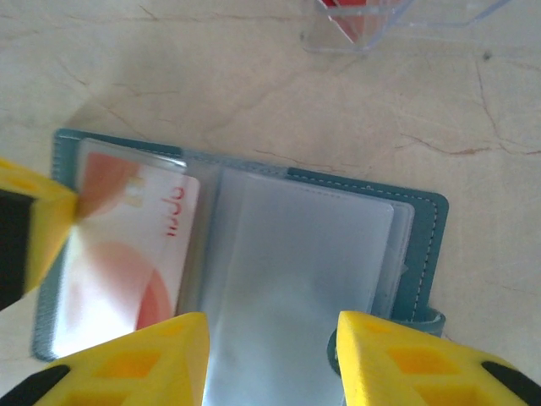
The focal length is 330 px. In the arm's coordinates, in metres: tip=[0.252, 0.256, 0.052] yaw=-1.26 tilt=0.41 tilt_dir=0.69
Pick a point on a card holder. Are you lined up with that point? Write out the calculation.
Card holder: at (222, 222)
Spot straight below the gripper: (285, 287)
Error right in the image ≈ -0.026 m
Error up in the image ≈ 0.025 m
Image right, in the arm's axes = (cos(yaw), sin(yaw)) = (cos(-1.26), sin(-1.26)) = (0.306, -0.952)
Image up, in the arm's axes = (-sin(yaw), cos(yaw)) = (0.952, 0.306)
Move = error right · image right + error up · image up = -0.026 · (0.306, -0.952) + 0.025 · (0.952, 0.306) = (0.016, 0.032) m
Goal = tip + move = (0.252, 0.256) + (0.016, 0.032) = (0.268, 0.288) m
Length of the move = √(0.016² + 0.032²) = 0.036 m
Lined up (within 0.02 m)? 0.036 ≥ 0.02, so no
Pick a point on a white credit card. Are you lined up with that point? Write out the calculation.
White credit card: at (127, 249)
Spot straight below the gripper: (285, 287)
Error right in the image ≈ -0.062 m
Error up in the image ≈ 0.015 m
Image right, in the arm's axes = (cos(yaw), sin(yaw)) = (cos(-1.26), sin(-1.26)) = (0.306, -0.952)
Image up, in the arm's axes = (-sin(yaw), cos(yaw)) = (0.952, 0.306)
Move = error right · image right + error up · image up = -0.062 · (0.306, -0.952) + 0.015 · (0.952, 0.306) = (-0.005, 0.064) m
Goal = tip + move = (0.252, 0.256) + (-0.005, 0.064) = (0.247, 0.320) m
Length of the move = √((-0.005)² + 0.064²) = 0.064 m
Lined up (within 0.02 m)? 0.064 ≥ 0.02, so no
